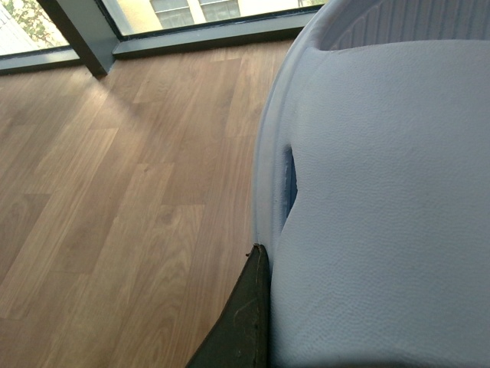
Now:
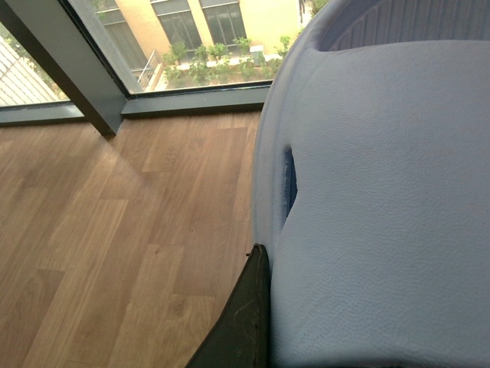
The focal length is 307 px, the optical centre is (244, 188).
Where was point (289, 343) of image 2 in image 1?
on the gripper
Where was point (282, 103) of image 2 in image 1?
on the gripper
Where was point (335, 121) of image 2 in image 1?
moved
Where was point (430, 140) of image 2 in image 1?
moved
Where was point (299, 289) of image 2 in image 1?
on the gripper
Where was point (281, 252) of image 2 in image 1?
on the gripper
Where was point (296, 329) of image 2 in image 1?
on the gripper
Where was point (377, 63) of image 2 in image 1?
on the gripper
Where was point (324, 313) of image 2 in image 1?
on the gripper
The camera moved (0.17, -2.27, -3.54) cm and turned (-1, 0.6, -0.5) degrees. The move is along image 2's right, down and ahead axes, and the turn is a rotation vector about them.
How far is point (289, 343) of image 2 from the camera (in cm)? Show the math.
Same point in image 1: it moves with the camera, so can't triangulate
Depth ≈ 6.4 cm
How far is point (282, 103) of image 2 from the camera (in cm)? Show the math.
Same point in image 1: it moves with the camera, so can't triangulate
Depth ≈ 10.1 cm
